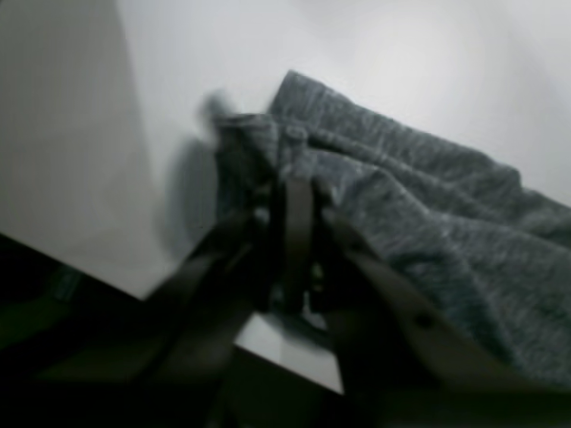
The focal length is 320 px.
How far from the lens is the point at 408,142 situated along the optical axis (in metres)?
0.162

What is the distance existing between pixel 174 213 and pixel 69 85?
0.097 metres

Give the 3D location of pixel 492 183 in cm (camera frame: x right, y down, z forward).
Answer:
(10.6, -1.6, 16.4)

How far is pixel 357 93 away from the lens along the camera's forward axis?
0.608ft

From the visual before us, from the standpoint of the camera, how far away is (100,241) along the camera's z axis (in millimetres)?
191

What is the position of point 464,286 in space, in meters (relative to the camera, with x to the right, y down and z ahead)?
(0.088, 0.036, 0.158)

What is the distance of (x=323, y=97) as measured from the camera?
163 mm

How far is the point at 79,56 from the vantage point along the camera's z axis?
187 millimetres

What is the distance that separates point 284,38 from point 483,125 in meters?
0.124

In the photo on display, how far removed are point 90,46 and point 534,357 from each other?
0.987 feet

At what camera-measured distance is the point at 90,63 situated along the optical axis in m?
0.187

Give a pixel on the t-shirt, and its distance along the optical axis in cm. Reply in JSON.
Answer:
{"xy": [463, 238], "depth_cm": 16.3}

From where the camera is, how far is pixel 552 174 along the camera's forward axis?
0.607 ft

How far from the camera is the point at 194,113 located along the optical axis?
0.614 ft

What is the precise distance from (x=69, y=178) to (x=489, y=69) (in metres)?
0.251
